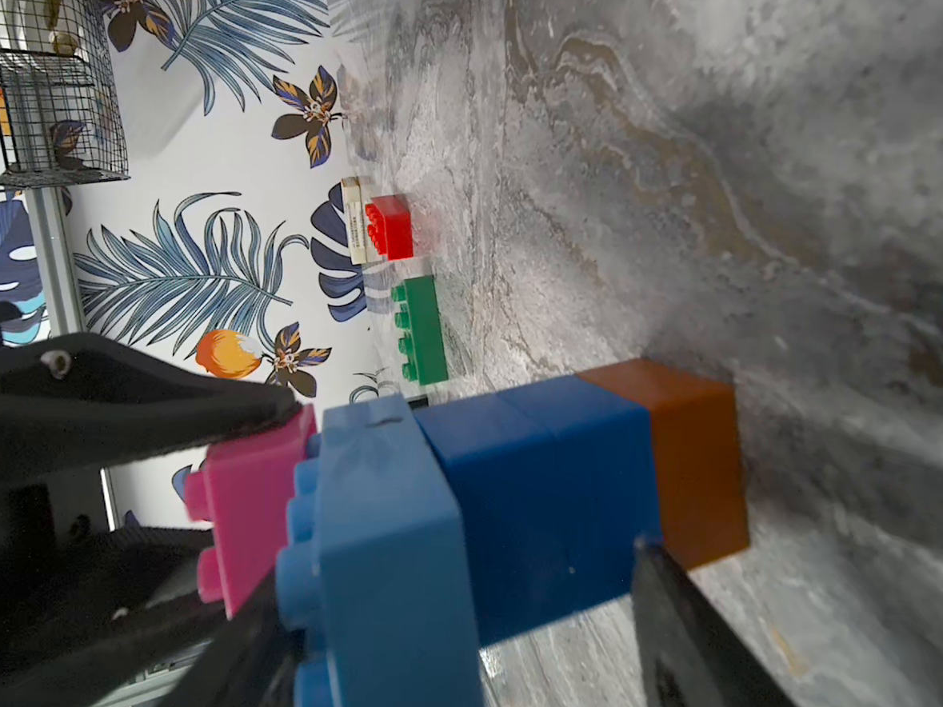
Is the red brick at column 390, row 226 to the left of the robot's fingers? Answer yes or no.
yes
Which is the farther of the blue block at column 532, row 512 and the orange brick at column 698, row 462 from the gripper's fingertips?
orange brick
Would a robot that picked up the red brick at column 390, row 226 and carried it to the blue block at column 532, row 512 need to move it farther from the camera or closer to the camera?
closer
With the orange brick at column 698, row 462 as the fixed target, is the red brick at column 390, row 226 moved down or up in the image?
down
